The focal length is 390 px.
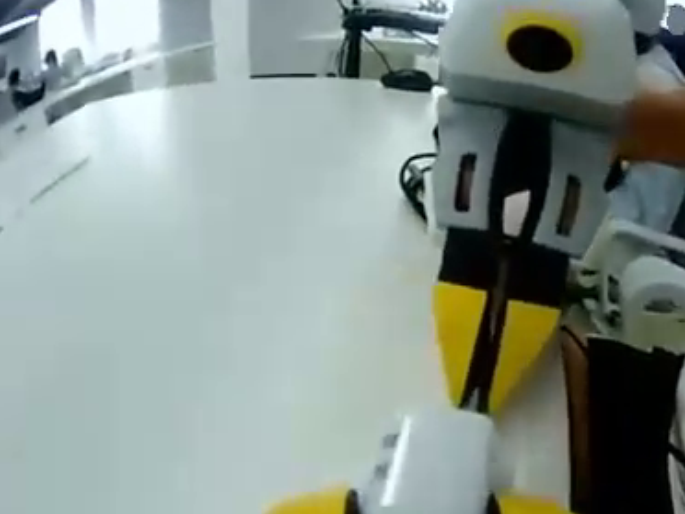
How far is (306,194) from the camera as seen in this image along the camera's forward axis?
313 mm

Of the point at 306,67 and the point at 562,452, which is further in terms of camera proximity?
the point at 306,67

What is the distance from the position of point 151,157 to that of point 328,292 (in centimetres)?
35.2

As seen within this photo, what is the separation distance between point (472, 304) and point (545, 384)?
0.06m

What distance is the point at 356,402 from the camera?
156 millimetres

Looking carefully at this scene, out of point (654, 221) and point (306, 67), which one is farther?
point (306, 67)

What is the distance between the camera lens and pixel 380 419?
14.9 cm

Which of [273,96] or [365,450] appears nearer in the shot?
[365,450]

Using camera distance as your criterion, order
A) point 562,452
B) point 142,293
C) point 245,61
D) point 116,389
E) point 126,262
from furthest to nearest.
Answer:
point 245,61 → point 126,262 → point 142,293 → point 116,389 → point 562,452

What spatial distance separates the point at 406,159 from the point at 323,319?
227 mm

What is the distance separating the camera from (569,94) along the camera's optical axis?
118 mm

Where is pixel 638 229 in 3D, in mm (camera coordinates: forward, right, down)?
(608, 576, -77)

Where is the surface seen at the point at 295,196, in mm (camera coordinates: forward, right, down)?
(311, -39, -49)

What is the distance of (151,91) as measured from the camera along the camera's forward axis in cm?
92.7

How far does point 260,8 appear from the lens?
4.18 metres

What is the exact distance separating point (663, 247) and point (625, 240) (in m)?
0.10

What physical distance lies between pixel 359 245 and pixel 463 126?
0.11 metres

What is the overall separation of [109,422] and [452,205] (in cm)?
18.5

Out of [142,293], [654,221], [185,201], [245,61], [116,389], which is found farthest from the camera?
[245,61]

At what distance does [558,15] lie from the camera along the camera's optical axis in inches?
3.73

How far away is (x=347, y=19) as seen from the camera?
85.1cm

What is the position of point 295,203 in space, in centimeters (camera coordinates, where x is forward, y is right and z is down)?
(30.1, -3.7, -4.2)

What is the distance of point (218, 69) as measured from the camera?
146.77 inches
